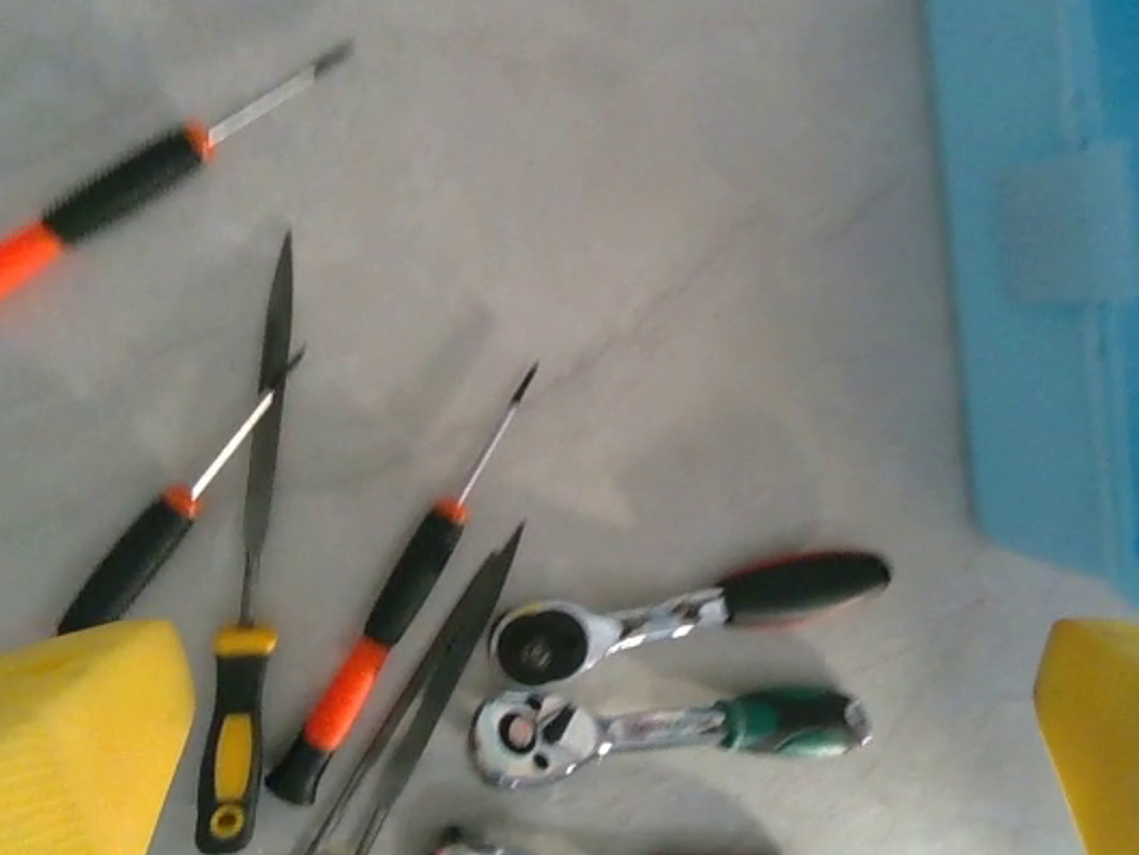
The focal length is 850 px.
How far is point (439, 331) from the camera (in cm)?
26.4
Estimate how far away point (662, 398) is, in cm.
29.3
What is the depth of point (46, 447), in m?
0.23
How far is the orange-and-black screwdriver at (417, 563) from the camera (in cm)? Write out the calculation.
Physical span ≈ 14.4 cm
Opposite edges: (285, 797), (530, 366)
Span in the image = sqrt((530 - 285)^2 + (797 - 366)^2) = 496 px
Depth = focal length * physical span / span in the image = 850 * 14.4 / 496 = 24.7 cm
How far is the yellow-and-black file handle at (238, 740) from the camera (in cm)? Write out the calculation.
Physical span ≈ 1.4 cm
Opposite edges: (209, 738), (260, 743)
Span in the image = sqrt((260 - 209)^2 + (743 - 738)^2) = 51 px
Depth = focal length * physical span / span in the image = 850 * 1.4 / 51 = 23.3 cm
